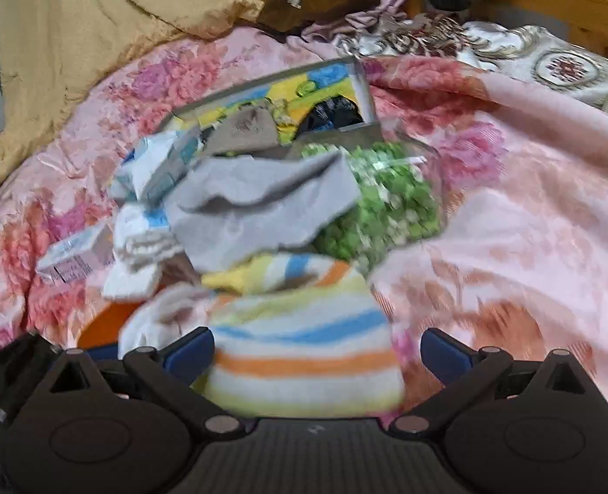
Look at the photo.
camera-to-spot at pixel column 100, row 168 distance:
0.48 m
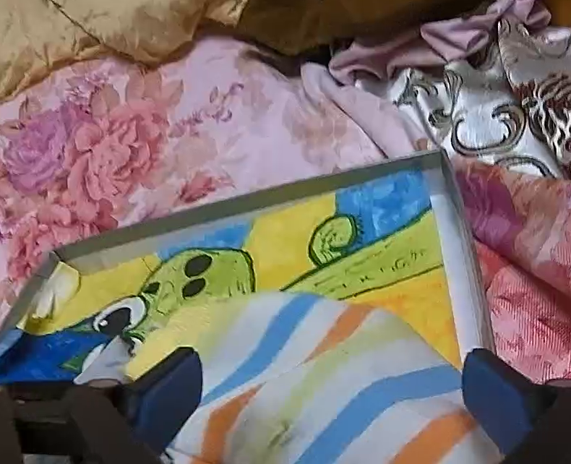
camera-to-spot at pixel column 48, row 150 distance:
0.62 m
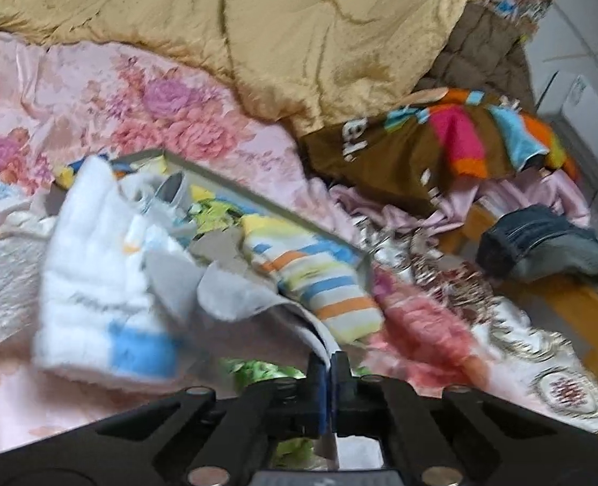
camera-to-spot at pixel column 285, row 24 distance:
0.99 m
